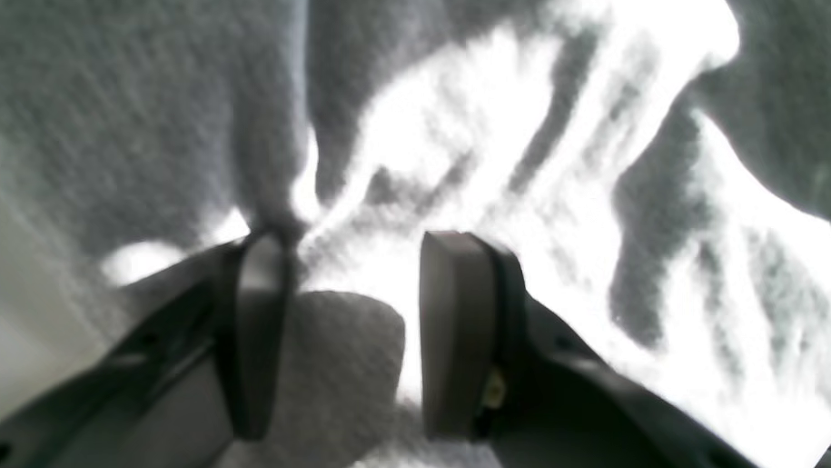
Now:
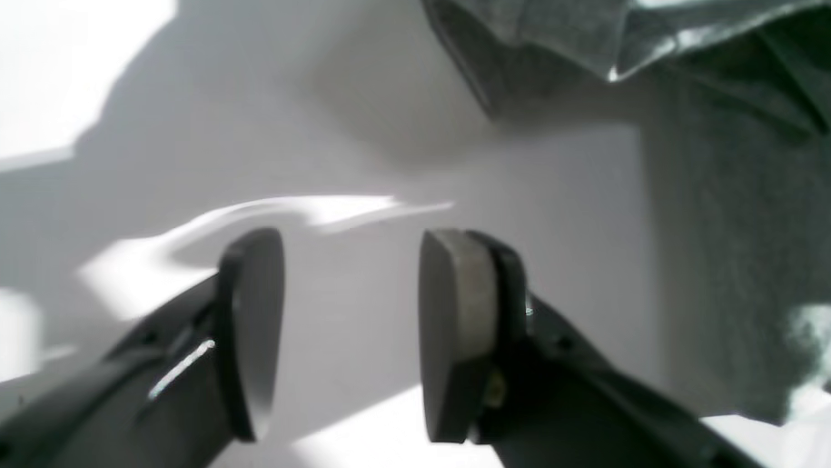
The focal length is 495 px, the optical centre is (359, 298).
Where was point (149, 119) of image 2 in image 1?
out of view
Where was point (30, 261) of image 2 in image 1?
out of view
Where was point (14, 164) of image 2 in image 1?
out of view
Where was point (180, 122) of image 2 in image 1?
out of view
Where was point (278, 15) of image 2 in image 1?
out of view
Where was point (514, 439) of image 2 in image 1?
on the gripper
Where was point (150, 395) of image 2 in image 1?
on the gripper
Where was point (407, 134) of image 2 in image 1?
out of view
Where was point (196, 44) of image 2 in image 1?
out of view
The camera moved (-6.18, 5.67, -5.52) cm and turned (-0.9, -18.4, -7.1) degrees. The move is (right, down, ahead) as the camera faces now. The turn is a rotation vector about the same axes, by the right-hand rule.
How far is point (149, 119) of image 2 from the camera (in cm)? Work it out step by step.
Match in image 1: out of view, so can't triangulate
Estimated depth ≈ 17.6 cm
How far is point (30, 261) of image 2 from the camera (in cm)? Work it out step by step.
Match in image 1: out of view, so can't triangulate
Estimated depth ≈ 18.5 cm
